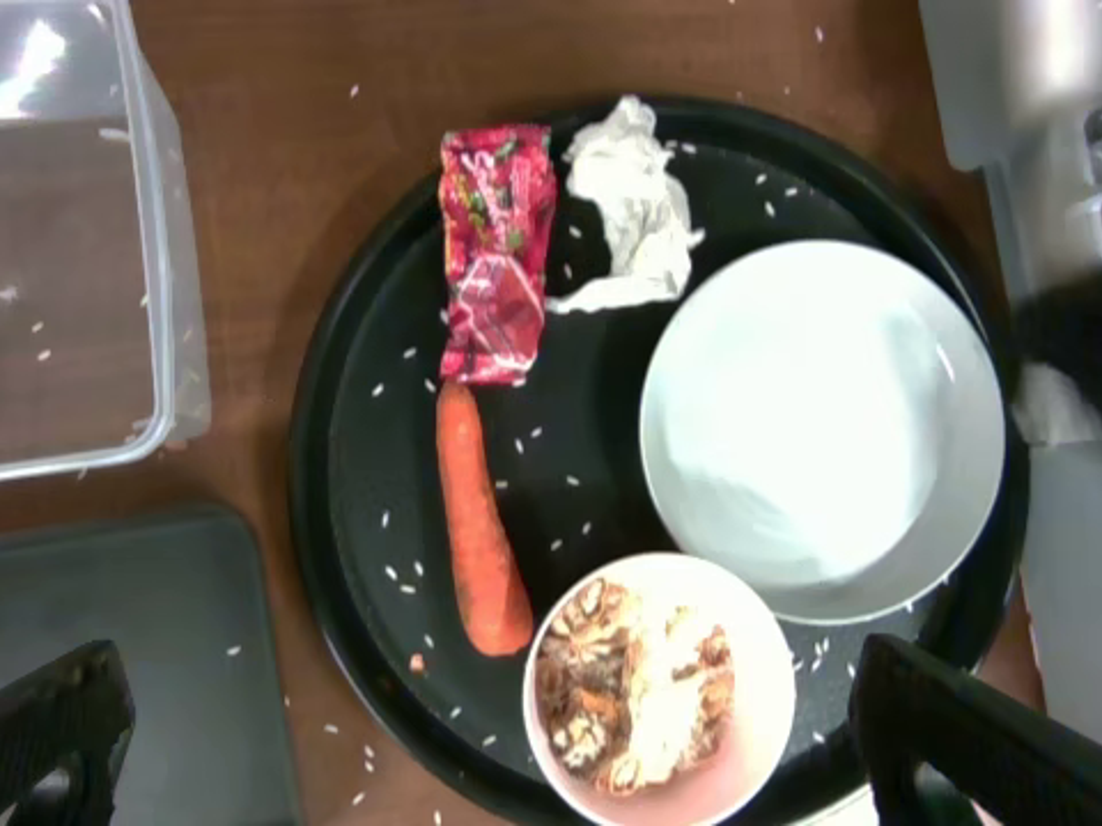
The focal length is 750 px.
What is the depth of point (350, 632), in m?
0.353
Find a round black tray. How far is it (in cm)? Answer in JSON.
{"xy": [366, 473], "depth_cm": 36.1}
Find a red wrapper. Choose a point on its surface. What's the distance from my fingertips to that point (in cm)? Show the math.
Where the fingertips would meet: pixel (490, 678), depth ≈ 9.5 cm
Red wrapper: pixel (499, 182), depth ≈ 35.8 cm
Forward = object depth - fingertip depth = 35.8 - 9.5 = 26.3 cm
Right of the fingertips ≈ 0.2 cm
Down from the fingertips ≈ -14.5 cm
Total distance = sqrt(forward^2 + right^2 + down^2) = sqrt(26.3^2 + 0.2^2 + (-14.5)^2) = 30.0 cm
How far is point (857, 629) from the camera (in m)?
0.380
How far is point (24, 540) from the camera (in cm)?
34.5
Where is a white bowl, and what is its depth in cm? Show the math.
Position in the image: (825, 427)
Edge pixels: (671, 321), (977, 532)
Apparent size = sqrt((977 - 671)^2 + (532 - 321)^2) = 372 px
True size ≈ 18.6 cm
Depth = focal length * true size / apparent size = 750 * 18.6 / 372 = 37.5 cm
